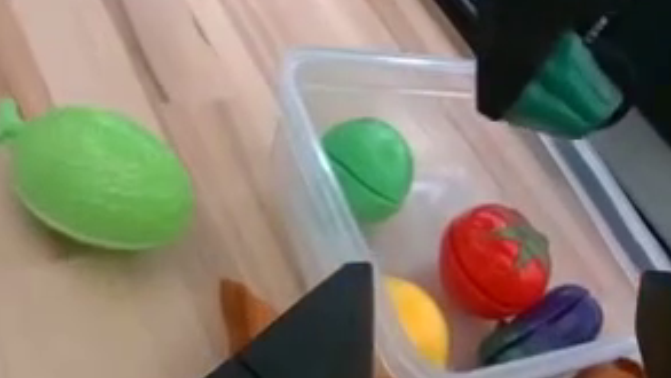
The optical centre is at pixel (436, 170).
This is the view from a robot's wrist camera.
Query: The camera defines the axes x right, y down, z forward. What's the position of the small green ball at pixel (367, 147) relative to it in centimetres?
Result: (-2.9, -1.2, 34.3)
